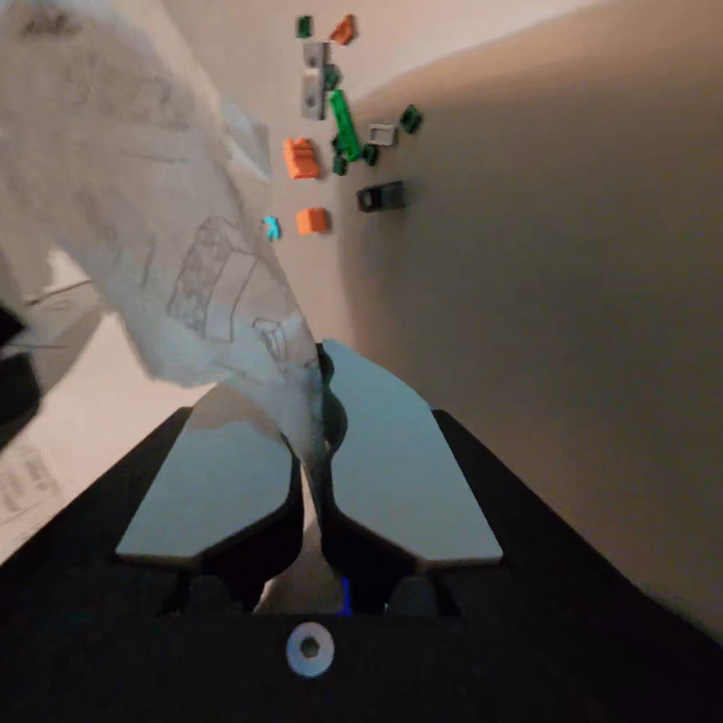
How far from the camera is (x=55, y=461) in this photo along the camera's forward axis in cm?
11.8

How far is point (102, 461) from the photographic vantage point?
0.12 m

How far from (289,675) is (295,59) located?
0.865 ft

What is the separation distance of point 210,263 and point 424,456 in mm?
57

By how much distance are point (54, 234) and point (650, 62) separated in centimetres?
15.2

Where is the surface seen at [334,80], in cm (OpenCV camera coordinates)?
(-1.5, -13.6, 20.0)

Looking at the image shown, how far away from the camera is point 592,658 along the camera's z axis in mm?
55

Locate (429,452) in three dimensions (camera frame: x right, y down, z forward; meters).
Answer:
(0.014, 0.019, 0.085)

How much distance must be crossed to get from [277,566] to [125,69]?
0.293ft

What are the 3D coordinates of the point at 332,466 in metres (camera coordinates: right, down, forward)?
(-0.006, 0.021, 0.079)

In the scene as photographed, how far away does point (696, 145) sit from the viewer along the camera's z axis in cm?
11.9

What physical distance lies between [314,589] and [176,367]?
24.7 centimetres

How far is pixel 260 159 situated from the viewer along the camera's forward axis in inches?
5.55

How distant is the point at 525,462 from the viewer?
0.19 meters

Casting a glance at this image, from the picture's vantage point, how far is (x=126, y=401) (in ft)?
0.42

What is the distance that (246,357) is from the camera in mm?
79

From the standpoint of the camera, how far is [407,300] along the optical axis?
0.21 m

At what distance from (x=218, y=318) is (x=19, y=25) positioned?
0.05m
